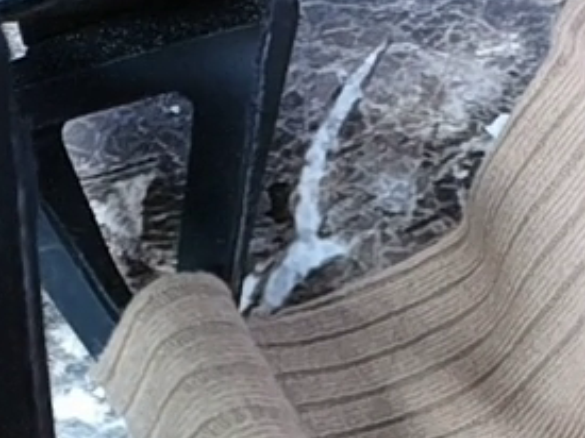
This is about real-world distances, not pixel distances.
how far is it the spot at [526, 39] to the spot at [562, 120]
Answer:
That's roughly 1.1 in.
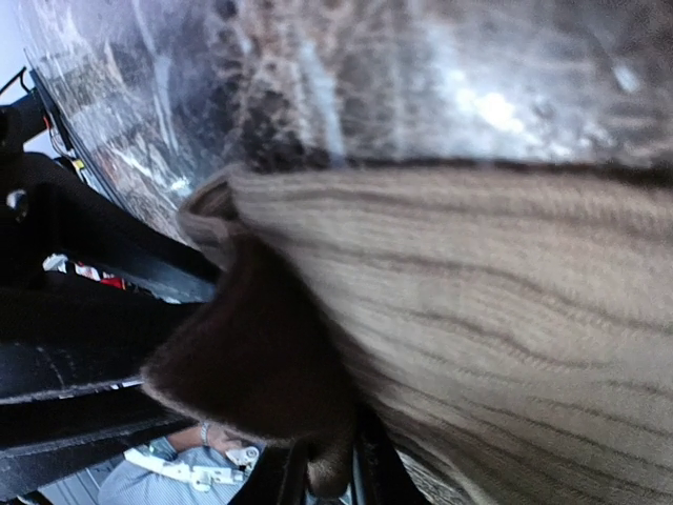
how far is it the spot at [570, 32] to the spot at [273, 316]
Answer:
That's roughly 2.2 in.
